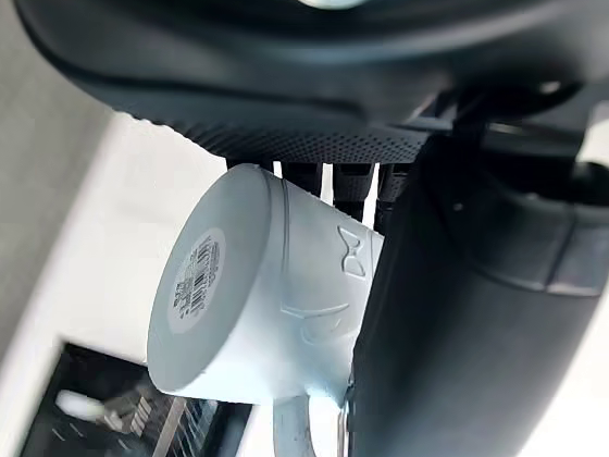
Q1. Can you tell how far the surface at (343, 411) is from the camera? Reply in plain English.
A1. Relative to the camera, the surface at (343, 411) sits at a depth of 8.1 cm.

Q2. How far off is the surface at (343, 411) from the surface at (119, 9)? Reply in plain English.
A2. The direct distance between the surface at (119, 9) and the surface at (343, 411) works out to 8.9 cm.

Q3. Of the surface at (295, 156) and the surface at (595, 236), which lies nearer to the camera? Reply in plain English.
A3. Checking the surface at (295, 156) against the surface at (595, 236), the one with less depth is the surface at (595, 236).

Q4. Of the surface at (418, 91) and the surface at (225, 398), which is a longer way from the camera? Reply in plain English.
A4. From the camera's viewpoint, the farther of the surface at (418, 91) and the surface at (225, 398) is the surface at (225, 398).

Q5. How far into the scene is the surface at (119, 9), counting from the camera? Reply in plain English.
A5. Looking through the camera, the surface at (119, 9) is about 4.3 cm away.

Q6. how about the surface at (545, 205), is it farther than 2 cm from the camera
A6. Yes.

